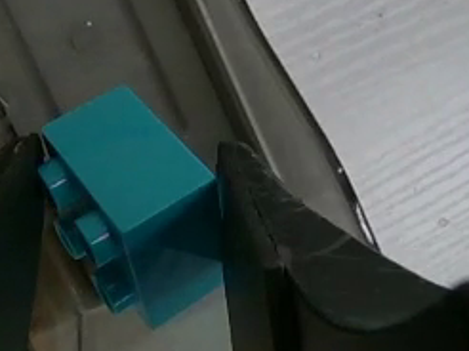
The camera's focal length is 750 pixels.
Q: How long is the teal-blue lego block in actual size (mm)? Roughly is fine. Format: JSON
A: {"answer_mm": 44}
Q: open gripper how much for the teal-blue lego block (mm)? Roughly is fine. Format: JSON
A: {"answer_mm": 28}
Q: For this image, determine the depth of the teal-blue lego block. I need it in mm. Roughly is fine. Format: JSON
A: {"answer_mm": 128}
